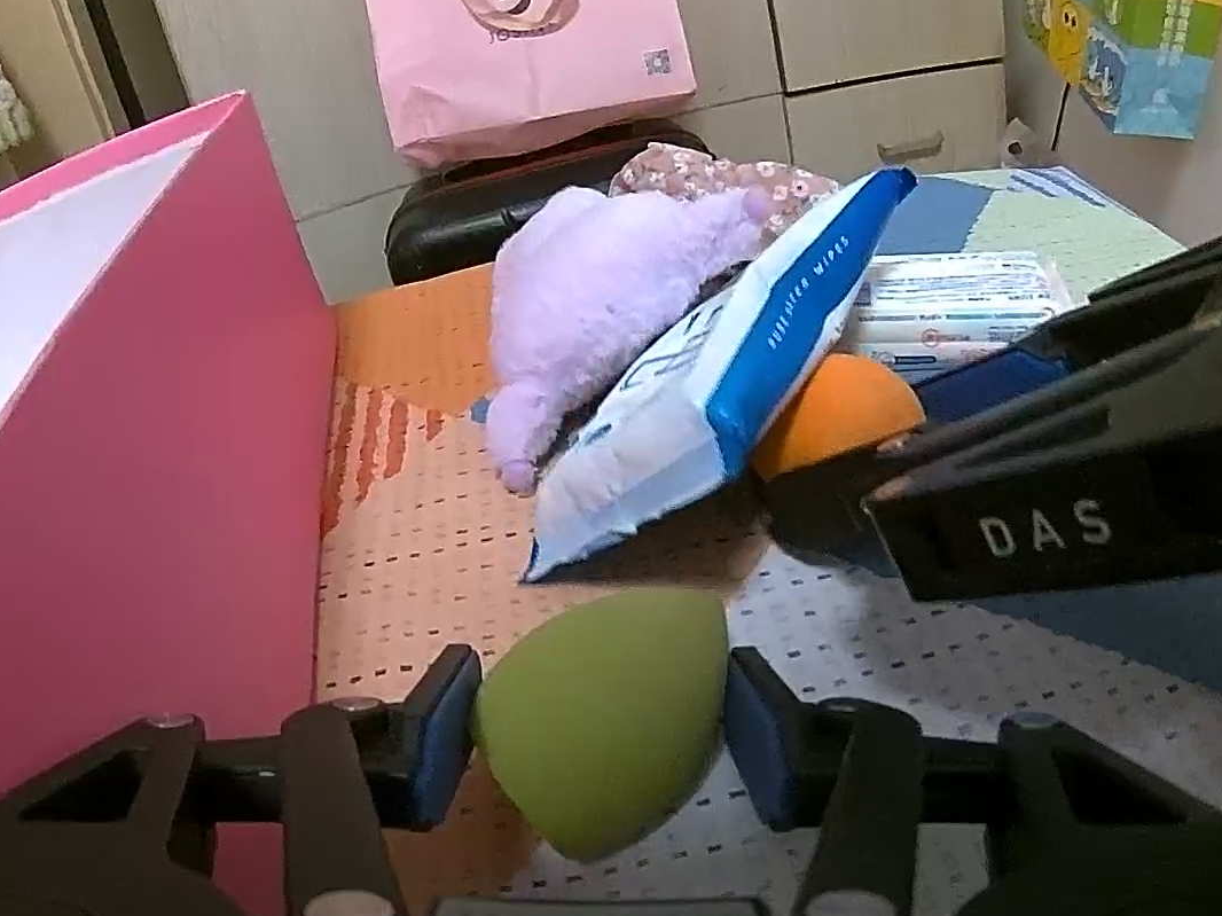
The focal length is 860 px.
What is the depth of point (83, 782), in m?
0.08
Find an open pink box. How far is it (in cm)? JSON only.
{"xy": [126, 447], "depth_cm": 13.2}
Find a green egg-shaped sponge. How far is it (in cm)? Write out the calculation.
Location: (590, 717)
Edges: (501, 790), (728, 643)
Size in the image = √((728 - 501)² + (790 - 643)²) = 270 px
Actual size ≈ 4.4 cm
Depth = focal length · actual size / size in the image = 860 · 4.4 / 270 = 14.0 cm
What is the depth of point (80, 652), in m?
0.10
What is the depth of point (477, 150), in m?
0.84
